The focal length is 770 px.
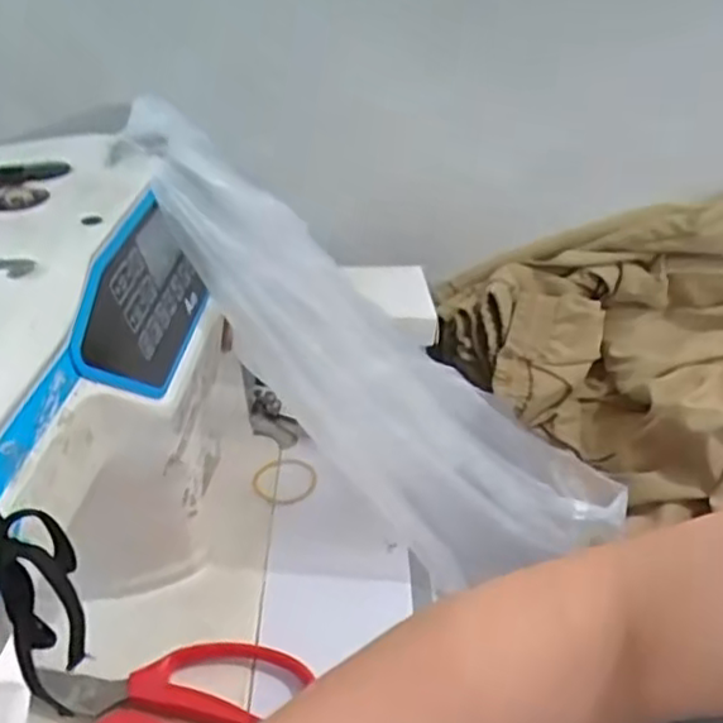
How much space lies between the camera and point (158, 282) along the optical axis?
0.355 metres

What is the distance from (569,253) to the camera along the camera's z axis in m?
0.728

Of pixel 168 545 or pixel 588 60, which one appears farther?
pixel 588 60

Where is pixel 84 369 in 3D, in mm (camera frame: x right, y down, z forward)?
(-101, 3, 281)

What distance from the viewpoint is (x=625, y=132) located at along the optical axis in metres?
0.644

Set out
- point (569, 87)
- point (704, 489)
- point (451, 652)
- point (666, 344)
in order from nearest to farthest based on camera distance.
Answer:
1. point (451, 652)
2. point (569, 87)
3. point (704, 489)
4. point (666, 344)

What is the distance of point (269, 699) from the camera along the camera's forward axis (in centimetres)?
38.8

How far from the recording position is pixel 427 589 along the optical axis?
1.443 feet

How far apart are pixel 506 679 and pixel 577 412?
1.569 feet

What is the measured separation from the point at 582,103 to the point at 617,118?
1.48 inches

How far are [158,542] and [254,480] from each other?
9.7 centimetres

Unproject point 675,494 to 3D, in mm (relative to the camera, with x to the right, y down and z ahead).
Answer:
(256, 109, 630)

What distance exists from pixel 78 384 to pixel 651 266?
1.967ft

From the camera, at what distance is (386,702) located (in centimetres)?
27.9

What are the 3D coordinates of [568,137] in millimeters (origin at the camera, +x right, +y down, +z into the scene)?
(180, -195, 672)

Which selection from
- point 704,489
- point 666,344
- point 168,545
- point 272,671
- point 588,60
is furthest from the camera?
point 666,344

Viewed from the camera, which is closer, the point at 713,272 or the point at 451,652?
the point at 451,652

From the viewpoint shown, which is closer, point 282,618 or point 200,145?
point 200,145

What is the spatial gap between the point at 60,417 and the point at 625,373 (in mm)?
573

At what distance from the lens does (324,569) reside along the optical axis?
44.6 centimetres

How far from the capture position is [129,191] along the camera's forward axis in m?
0.348

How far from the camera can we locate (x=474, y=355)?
707 millimetres

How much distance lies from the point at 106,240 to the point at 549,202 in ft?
1.975
